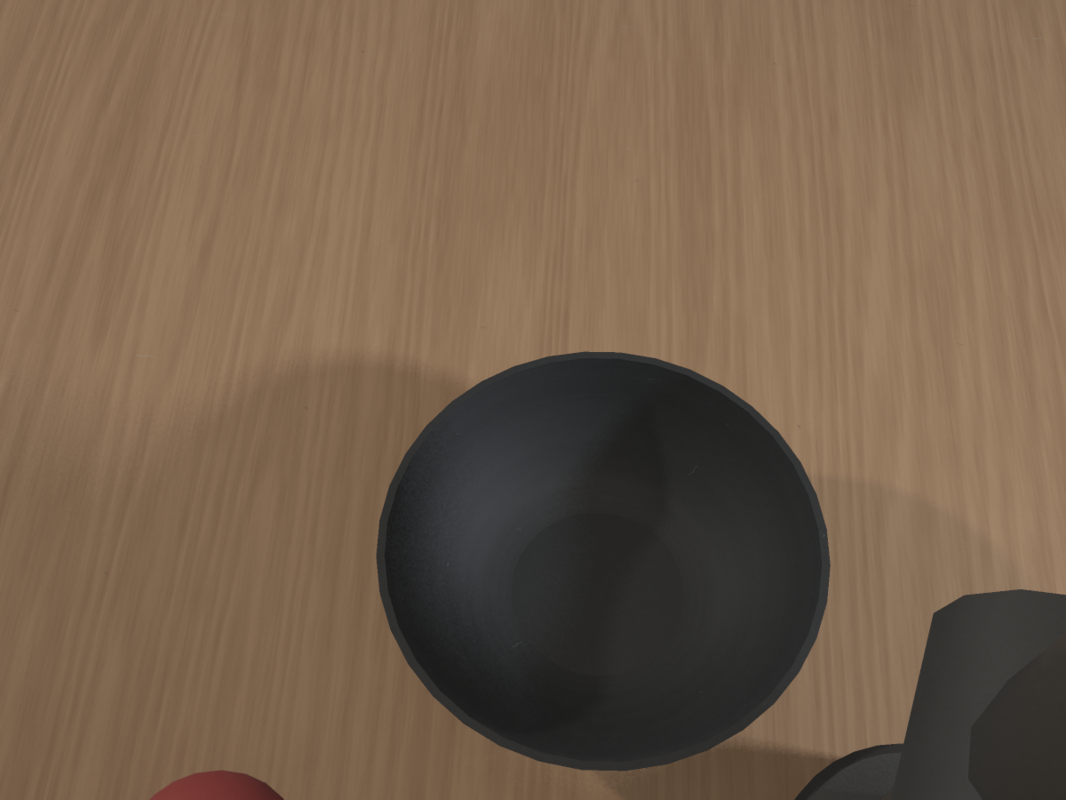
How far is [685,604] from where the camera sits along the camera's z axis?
1.609 ft

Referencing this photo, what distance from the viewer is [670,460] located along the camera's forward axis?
1.661 feet

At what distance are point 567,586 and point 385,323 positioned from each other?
149 mm

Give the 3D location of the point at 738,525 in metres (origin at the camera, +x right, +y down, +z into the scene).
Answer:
(0.080, 0.049, 0.491)

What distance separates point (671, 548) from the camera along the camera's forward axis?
19.77 inches

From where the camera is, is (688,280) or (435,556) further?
(688,280)

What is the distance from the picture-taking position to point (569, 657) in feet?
1.575

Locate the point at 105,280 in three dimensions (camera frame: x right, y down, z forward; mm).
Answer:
(-194, -54, 574)

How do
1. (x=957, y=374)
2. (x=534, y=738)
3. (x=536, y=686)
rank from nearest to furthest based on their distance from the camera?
(x=534, y=738)
(x=536, y=686)
(x=957, y=374)

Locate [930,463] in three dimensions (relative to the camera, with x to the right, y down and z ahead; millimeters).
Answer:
(165, 26, 525)

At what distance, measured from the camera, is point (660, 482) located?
0.509 metres

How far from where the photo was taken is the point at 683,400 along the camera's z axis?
0.495m

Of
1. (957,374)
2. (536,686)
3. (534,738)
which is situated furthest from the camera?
(957,374)

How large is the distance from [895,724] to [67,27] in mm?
522

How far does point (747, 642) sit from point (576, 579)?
7.1 cm

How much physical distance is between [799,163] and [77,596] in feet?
1.235

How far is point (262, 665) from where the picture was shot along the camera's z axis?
483 mm

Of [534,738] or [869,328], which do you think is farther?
[869,328]

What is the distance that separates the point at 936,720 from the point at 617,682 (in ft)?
0.610

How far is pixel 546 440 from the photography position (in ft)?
1.667

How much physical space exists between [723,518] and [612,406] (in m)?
0.062

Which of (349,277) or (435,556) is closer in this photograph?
(435,556)

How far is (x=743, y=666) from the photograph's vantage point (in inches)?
18.05
